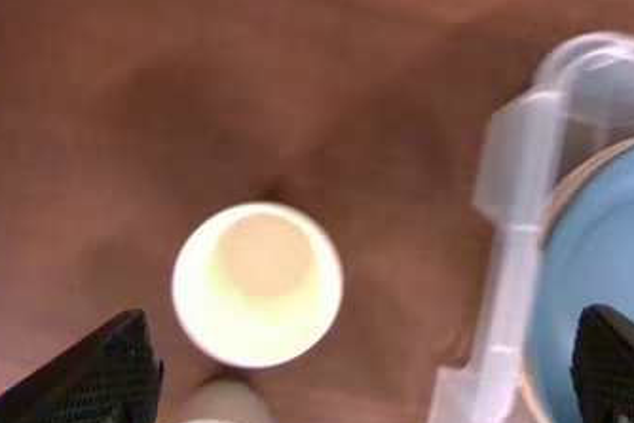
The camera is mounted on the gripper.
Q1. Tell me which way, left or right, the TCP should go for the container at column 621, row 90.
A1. Right, I think.

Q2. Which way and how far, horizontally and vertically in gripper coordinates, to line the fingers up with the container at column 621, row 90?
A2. It's 0.128 m right and 0.051 m down.

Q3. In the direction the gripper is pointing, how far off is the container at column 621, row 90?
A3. The container at column 621, row 90 is 0.220 m ahead.

